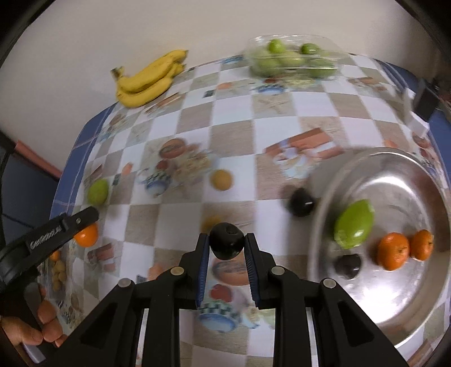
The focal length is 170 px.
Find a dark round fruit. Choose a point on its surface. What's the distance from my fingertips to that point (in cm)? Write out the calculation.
Where the fingertips would meet: at (226, 241), depth ~ 12.9 cm
Dark round fruit: at (227, 244), depth ~ 11.4 cm
Ahead = object depth - fingertip depth = 11.4 - 12.9 = -1.5 cm
Right of the fingertips ~ 0.0 cm
Down from the fingertips ~ -0.3 cm
Distance = sqrt(ahead**2 + right**2 + down**2) = sqrt((-1.5)**2 + 0.0**2 + (-0.3)**2) = 1.5 cm
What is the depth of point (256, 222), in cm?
18.6
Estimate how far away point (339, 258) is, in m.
0.139
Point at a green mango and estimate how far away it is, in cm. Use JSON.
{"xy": [354, 223], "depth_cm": 12.4}
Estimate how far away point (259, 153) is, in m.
0.214
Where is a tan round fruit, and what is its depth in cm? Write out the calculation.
Location: (222, 179)
Opposite edges: (209, 180), (233, 180)
Size in pixels = 233 - 209 = 24 px
Actual size ~ 2.9 cm
Depth = focal length * actual size / size in pixels = 170 * 2.9 / 24 = 20.5 cm
